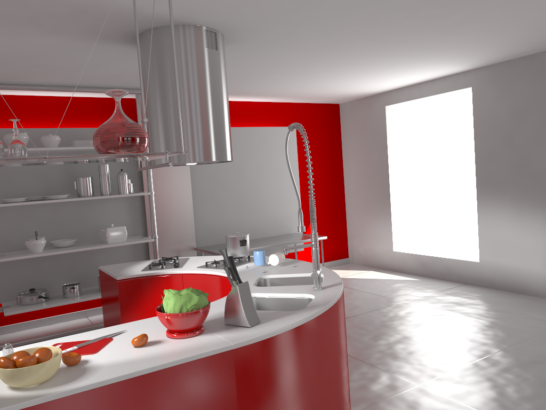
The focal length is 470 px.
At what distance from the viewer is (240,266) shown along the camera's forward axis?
11.2 ft

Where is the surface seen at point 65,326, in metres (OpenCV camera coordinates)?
(-2.32, 1.36, 5.29)

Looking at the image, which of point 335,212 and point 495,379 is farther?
point 335,212

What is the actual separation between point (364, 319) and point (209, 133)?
261 centimetres

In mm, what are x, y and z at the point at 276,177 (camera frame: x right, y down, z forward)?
(56, -387, 6665)

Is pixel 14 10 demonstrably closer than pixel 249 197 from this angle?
Yes

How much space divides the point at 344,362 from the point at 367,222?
16.4 feet

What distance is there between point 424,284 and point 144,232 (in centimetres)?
355

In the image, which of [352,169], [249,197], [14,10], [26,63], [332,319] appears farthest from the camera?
[352,169]

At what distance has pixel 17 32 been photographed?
3.20 m

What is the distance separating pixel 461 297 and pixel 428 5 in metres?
3.37

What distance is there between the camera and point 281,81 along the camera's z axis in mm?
5483

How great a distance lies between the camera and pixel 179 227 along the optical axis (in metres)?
5.84

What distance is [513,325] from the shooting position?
4330 mm

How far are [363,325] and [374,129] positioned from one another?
3.39 meters

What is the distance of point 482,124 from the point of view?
5.53 m

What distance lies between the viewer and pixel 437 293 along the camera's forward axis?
5.59 m

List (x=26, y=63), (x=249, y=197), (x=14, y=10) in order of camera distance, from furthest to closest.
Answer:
(x=249, y=197), (x=26, y=63), (x=14, y=10)

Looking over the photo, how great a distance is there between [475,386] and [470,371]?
242 mm

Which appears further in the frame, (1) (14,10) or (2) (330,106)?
(2) (330,106)

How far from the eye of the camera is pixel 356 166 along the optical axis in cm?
742

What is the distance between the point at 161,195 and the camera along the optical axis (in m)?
5.71

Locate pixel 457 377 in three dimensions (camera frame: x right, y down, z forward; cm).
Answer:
(131, 122, 336)
